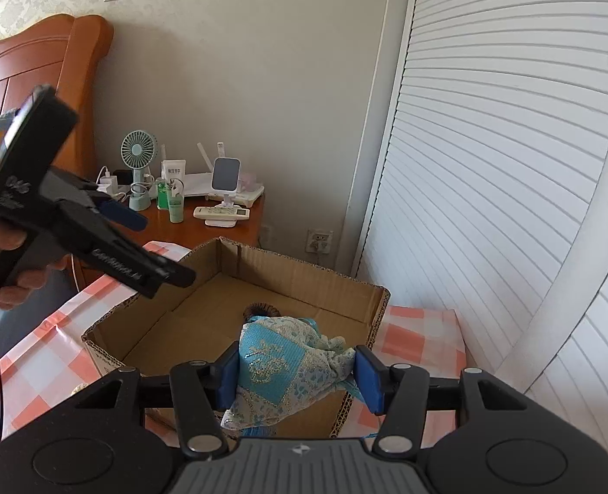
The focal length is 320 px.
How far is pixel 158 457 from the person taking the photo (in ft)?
0.163

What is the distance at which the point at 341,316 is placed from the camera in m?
0.428

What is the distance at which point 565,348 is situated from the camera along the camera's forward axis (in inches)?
8.37

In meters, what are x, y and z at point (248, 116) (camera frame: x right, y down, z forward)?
(-0.161, -0.386, 0.890)

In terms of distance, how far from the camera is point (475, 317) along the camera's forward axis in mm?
422

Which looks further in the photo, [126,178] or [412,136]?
[126,178]

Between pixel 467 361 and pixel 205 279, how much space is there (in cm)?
40.7

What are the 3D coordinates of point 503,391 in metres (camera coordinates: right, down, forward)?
(0.060, 0.042, 0.076)

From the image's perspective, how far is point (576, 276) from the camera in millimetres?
210

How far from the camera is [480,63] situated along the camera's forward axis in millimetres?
419

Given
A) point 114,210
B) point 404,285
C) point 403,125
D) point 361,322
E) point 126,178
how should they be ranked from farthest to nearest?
point 126,178 → point 403,125 → point 404,285 → point 361,322 → point 114,210

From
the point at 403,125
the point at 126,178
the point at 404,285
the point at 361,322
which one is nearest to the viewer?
the point at 361,322

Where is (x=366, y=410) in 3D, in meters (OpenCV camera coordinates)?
(0.068, 0.174, 0.310)

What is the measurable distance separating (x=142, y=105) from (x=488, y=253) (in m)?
0.970

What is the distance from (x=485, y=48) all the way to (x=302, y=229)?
80.8 centimetres

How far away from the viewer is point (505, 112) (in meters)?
0.368

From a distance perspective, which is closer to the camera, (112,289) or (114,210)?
(114,210)

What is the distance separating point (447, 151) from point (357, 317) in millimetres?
362

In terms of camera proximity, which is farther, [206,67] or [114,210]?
[206,67]

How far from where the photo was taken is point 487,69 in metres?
0.400

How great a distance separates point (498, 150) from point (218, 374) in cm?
46.4

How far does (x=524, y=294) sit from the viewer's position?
12.80 inches

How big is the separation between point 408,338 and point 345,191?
0.682 m
